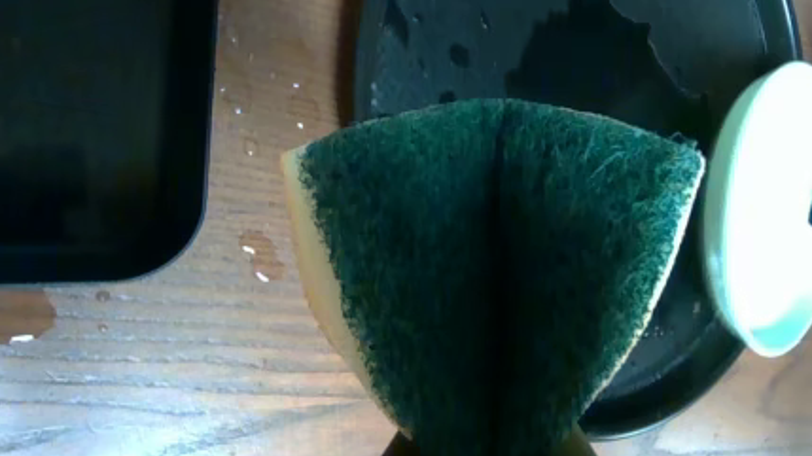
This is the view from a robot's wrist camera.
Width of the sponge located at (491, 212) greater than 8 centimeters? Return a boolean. False
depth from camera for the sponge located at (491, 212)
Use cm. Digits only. 8.0
